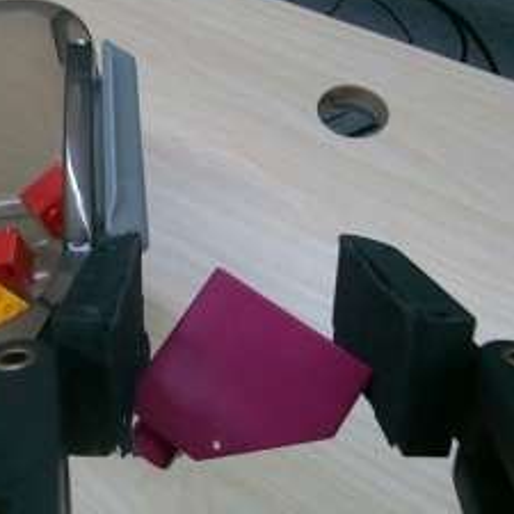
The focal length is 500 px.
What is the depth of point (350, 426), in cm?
25.2
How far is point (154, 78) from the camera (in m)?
0.376
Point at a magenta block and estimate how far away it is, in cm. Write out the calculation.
Location: (250, 387)
Edge pixels: (160, 348), (301, 442)
Size in pixels = √((301 − 160)² + (442 − 348)²) = 169 px
Actual size ≈ 2.9 cm
Distance = focal length × actual size ÷ size in pixels = 500 × 2.9 ÷ 169 = 8.6 cm
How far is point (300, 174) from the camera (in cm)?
32.9
